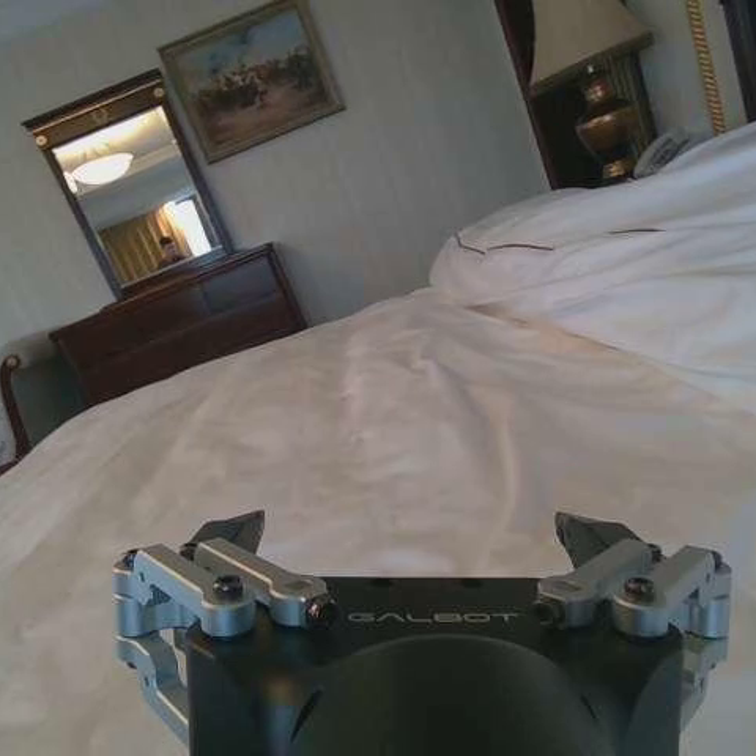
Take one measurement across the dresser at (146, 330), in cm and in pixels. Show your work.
Physical size ~ 112.1 cm
Endpoints: (68, 359), (286, 281)
Size in the image = sqrt((286 - 68)**2 + (359 - 281)**2) = 232 px
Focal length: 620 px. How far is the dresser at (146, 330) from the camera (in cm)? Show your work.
Depth = focal length * physical size / size in the image = 620 * 112.1 / 232 = 299.6 cm
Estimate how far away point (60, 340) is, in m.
2.96
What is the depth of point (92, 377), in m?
3.01
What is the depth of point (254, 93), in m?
3.22
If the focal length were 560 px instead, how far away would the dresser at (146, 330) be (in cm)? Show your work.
Depth = focal length * physical size / size in the image = 560 * 112.1 / 232 = 270.6 cm
